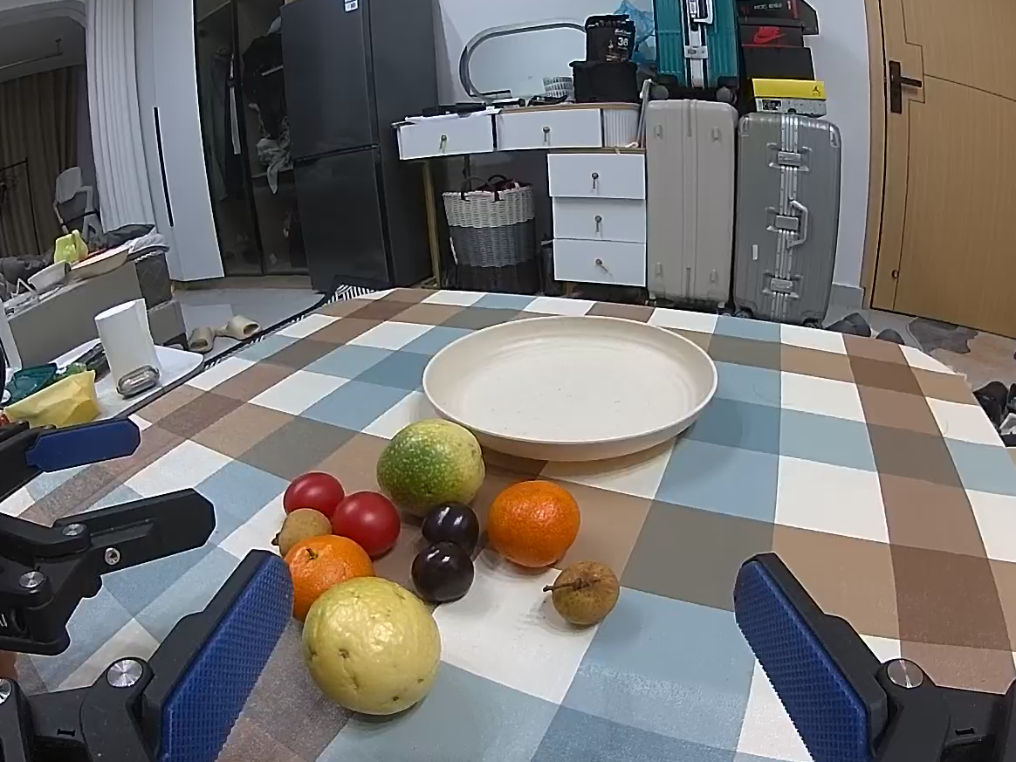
Input: Would a ruler show the small brown fruit at column 587, row 589 as wider than 1cm? True or false?
Output: true
Input: Set the gripper width for the dark fruit at column 442, row 569: how wide is it?
Output: 2.6cm
Input: the large yellow-green fruit at column 369, row 636 vs the small brown fruit at column 587, row 589, which is further away
Output: the small brown fruit
Input: Please compare the cream plate at column 554, row 387 and the dark fruit at column 442, row 569 and say which is nearer to the camera.
Output: the dark fruit
